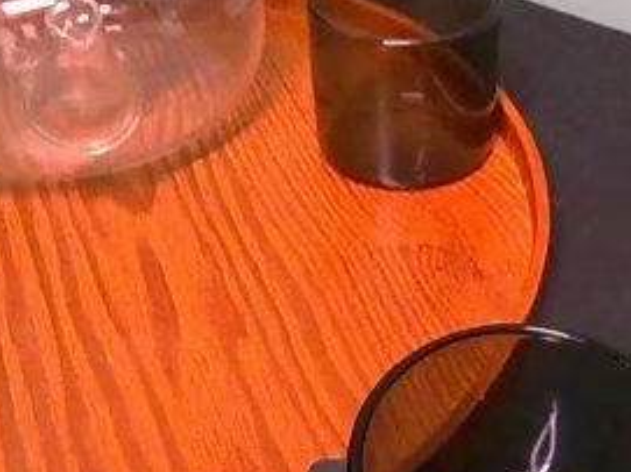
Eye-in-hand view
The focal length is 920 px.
depth from camera for the point at [75, 49]
No need to be exact. Reply in plain English.
=> Looks like 30 centimeters.
Based on this photo, what's the distance between the point at [492, 312] and the point at [247, 428]? No need to be exact. Reply in plain English.
=> It comes to 8 centimeters.
Based on this photo, what's the distance between the point at [47, 156] and the point at [75, 49]? No need to be exact. Reply in plain English.
=> Roughly 4 centimeters.
